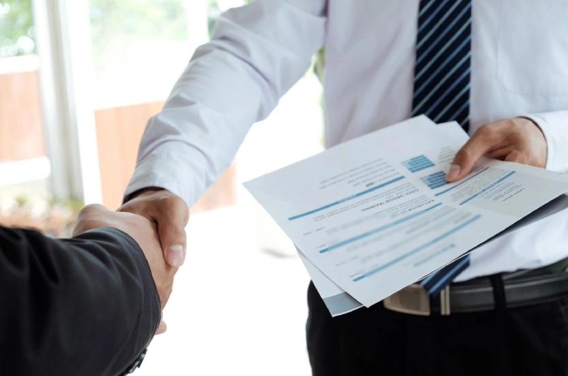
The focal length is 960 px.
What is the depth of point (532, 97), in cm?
132.0
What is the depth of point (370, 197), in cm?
111.6
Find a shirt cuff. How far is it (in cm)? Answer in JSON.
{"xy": [169, 175], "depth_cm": 119.6}
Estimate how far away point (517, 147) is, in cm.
119.8
